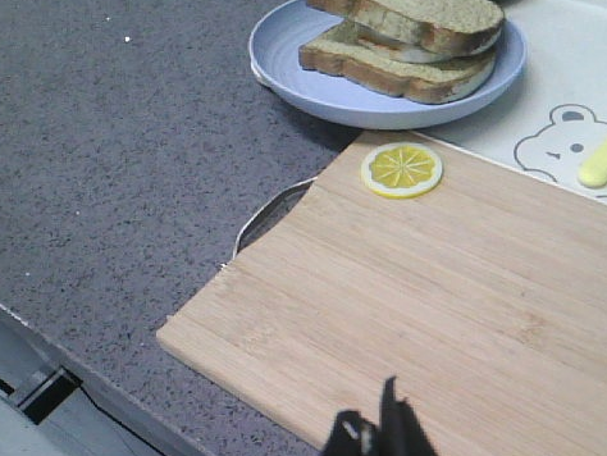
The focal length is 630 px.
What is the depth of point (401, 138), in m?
0.476
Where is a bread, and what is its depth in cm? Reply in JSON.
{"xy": [336, 54], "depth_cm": 51.3}
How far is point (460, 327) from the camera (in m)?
0.368
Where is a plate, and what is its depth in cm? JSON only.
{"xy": [345, 106], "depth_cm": 45.4}
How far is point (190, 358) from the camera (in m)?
0.367
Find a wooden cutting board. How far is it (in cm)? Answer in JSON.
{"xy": [580, 350], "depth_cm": 35.3}
